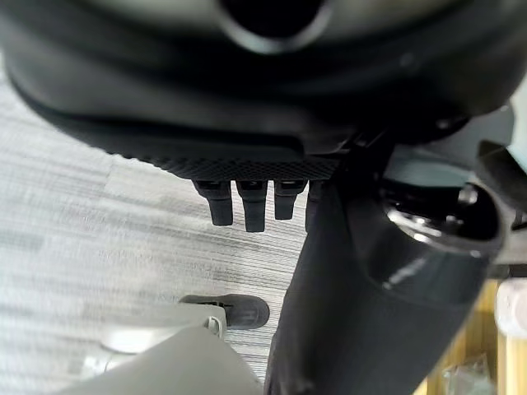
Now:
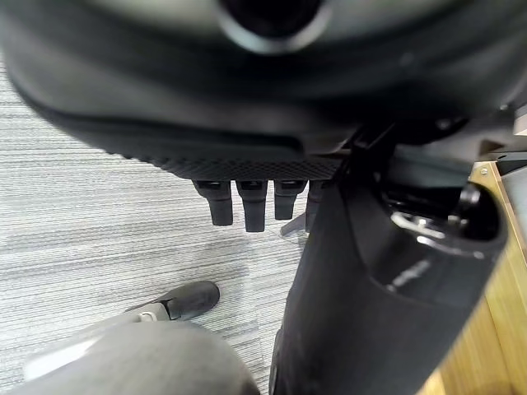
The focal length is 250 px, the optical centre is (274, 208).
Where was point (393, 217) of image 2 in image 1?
on the gripper
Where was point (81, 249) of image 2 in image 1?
[201, 222]
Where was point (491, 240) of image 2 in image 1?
on the gripper
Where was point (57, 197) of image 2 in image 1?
hidden
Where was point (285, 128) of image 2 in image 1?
on the gripper
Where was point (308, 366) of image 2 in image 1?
on the gripper
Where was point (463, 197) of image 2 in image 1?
on the gripper
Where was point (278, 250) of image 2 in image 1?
hidden
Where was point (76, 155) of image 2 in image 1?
hidden
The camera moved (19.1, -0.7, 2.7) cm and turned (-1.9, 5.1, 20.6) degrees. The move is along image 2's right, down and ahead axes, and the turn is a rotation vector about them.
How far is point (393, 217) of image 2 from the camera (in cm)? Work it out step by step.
Match in image 1: it moves with the camera, so can't triangulate
Depth ~ 4.9 cm
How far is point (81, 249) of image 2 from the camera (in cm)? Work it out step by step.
Match in image 1: (201, 222)
Lens distortion: small
Corrected for the turn = (201, 222) rotated by (1.9, -5.1, -20.6) degrees = (185, 244)
Shift in x = 185 - 81 = 104 px
Pixels from centre = 185 - 274 = -89 px
Depth = (focal length * move right - pixels from centre * move ahead) / shift = (250 * 19.1 - (-89) * 2.7) / 104 = (4775 - (-240.3)) / 104 = 5015.3 / 104 = 48.2 cm
